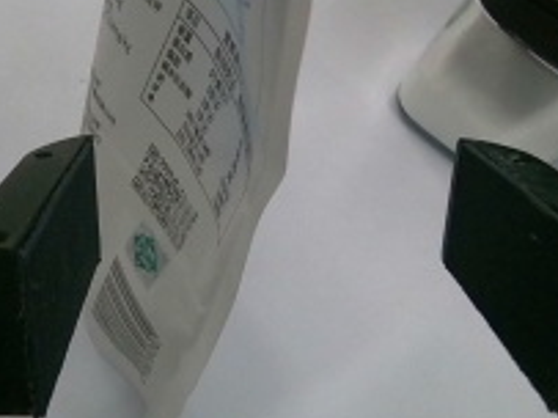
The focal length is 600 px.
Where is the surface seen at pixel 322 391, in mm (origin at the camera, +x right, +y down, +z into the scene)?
(14, 59, 201)

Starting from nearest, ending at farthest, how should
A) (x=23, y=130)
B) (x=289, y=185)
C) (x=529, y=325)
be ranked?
(x=529, y=325) < (x=23, y=130) < (x=289, y=185)

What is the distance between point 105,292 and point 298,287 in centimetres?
7.8

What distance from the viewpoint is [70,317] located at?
0.088m

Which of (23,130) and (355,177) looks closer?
(23,130)

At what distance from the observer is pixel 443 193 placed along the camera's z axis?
10.46 inches

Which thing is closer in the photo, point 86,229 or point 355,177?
point 86,229

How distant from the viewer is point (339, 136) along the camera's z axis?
26.1 cm

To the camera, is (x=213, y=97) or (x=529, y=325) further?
(x=213, y=97)

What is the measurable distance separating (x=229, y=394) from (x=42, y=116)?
119 millimetres

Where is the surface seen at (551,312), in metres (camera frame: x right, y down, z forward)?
(0.036, 0.014, 0.085)

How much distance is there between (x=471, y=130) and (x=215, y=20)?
180 mm

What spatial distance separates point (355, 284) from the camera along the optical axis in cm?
22.6

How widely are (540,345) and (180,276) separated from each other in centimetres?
7.4

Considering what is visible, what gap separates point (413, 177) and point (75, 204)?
0.196 meters

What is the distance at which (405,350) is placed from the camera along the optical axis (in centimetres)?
22.0

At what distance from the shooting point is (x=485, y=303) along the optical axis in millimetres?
100

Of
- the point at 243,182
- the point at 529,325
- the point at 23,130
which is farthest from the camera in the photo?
the point at 23,130

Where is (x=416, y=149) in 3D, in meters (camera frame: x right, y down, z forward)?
(0.060, -0.027, 0.273)

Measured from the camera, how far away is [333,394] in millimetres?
202

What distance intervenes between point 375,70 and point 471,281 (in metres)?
0.204

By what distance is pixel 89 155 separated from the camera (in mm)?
98

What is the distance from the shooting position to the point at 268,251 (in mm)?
219
